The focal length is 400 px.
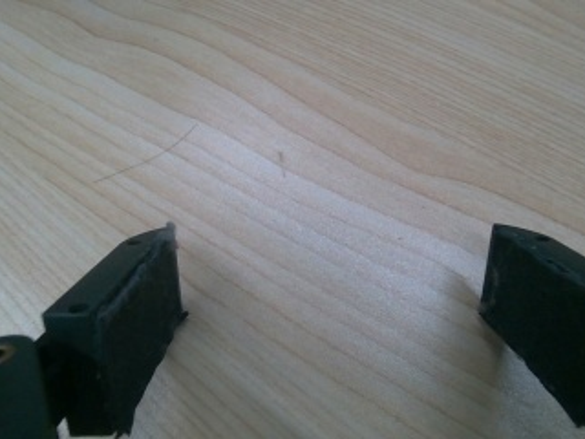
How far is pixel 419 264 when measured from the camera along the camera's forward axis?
106 mm

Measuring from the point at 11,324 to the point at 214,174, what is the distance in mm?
65

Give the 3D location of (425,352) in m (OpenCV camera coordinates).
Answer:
(0.032, 0.032, 0.095)

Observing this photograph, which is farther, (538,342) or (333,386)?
(333,386)

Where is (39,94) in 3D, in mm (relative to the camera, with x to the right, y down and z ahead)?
(-88, -44, 139)

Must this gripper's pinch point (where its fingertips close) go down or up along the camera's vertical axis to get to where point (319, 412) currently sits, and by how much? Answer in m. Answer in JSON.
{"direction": "down", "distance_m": 0.037}

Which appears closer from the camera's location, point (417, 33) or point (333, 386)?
point (333, 386)

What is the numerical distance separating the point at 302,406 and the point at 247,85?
0.10 m

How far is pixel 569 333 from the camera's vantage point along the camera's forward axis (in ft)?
0.21

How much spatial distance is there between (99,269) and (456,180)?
10.0 centimetres

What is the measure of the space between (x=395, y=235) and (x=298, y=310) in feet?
0.11

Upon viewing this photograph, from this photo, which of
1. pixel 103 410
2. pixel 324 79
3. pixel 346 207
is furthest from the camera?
pixel 324 79

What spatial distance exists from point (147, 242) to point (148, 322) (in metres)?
0.02

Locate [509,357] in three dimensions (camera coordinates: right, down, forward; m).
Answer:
(0.052, 0.033, 0.094)

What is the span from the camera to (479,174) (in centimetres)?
12.1

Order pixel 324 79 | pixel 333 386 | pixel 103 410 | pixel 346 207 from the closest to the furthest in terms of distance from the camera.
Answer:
pixel 103 410 → pixel 333 386 → pixel 346 207 → pixel 324 79

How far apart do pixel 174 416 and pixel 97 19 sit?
153 millimetres

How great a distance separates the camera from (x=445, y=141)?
127 millimetres

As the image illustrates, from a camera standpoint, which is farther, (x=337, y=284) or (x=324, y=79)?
(x=324, y=79)

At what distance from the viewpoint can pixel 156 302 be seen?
0.07m

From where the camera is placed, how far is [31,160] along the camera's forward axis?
0.12 metres

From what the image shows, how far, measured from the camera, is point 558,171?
121mm

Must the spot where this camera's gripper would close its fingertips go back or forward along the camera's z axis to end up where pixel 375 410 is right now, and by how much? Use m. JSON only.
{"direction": "back", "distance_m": 0.024}

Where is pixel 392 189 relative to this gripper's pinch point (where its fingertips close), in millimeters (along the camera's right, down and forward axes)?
(20, -15, 6)

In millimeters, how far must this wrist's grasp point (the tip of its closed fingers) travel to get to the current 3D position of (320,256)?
7

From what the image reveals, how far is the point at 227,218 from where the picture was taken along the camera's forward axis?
0.11 meters

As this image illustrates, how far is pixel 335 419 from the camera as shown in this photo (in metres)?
0.09
